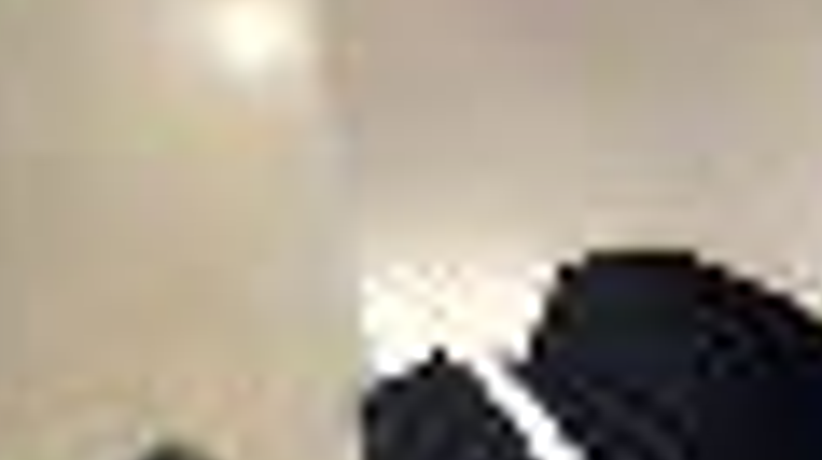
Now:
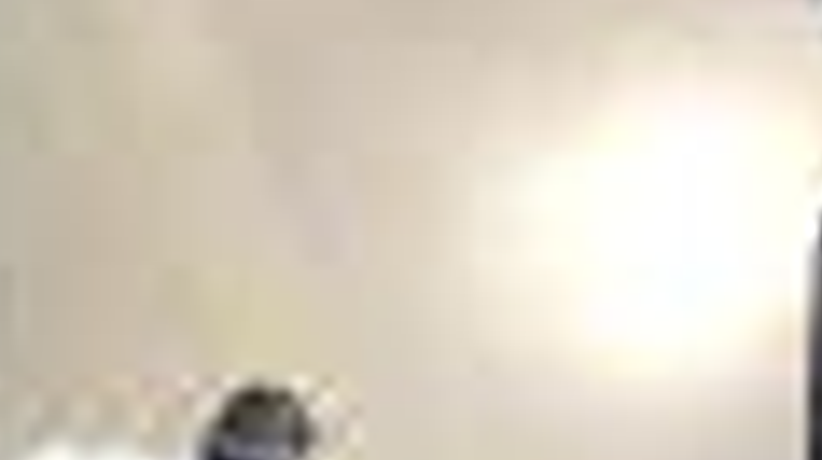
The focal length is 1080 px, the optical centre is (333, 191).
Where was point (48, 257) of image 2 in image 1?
out of view
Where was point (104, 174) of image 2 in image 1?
out of view
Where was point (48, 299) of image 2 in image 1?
out of view
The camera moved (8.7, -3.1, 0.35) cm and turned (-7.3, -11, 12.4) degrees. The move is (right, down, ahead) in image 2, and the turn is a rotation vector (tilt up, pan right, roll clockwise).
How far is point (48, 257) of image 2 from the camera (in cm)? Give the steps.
Same point in image 1: out of view, so can't triangulate
Depth by eye ≈ 223.2 cm
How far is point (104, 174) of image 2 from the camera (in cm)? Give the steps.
Same point in image 1: out of view, so can't triangulate
Depth by eye ≈ 199.7 cm
